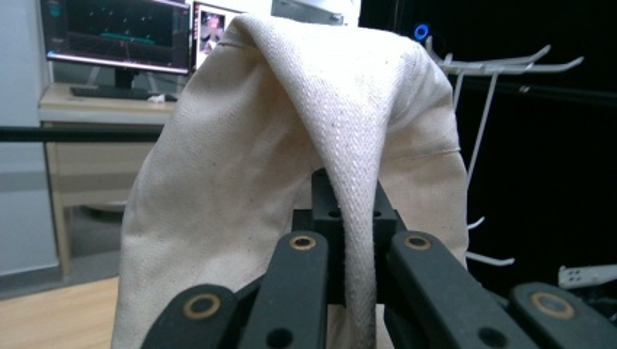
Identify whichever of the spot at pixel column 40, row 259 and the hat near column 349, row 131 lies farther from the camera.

the spot at pixel column 40, row 259

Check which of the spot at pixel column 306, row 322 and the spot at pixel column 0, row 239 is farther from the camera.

the spot at pixel column 0, row 239

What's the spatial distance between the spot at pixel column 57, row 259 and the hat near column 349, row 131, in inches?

65.3 in

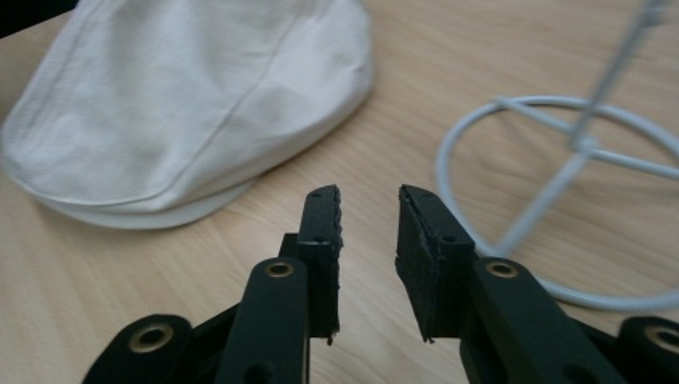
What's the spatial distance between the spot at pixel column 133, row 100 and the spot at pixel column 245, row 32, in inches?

3.2 in

